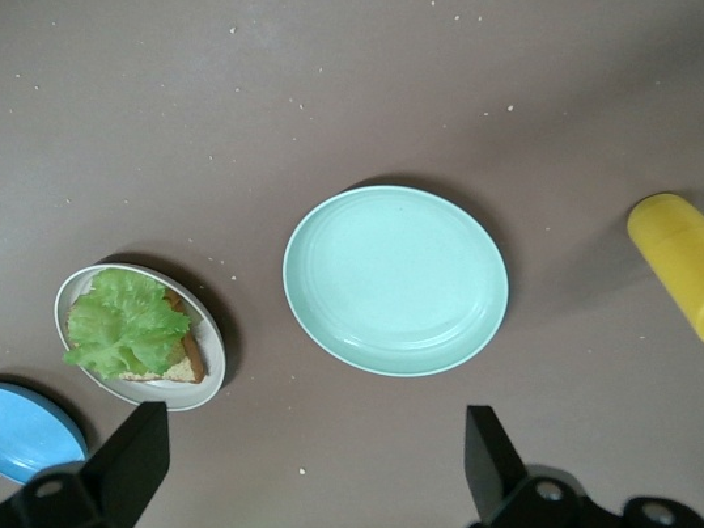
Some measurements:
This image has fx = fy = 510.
Q1. Is there more horizontal room between the lettuce and the right edge of the photo than between it and the left edge?
A1. yes

Q2. To push the lettuce off the nearer of the photo's left and right edges, which side of it do I poke, right or left?
A2. right

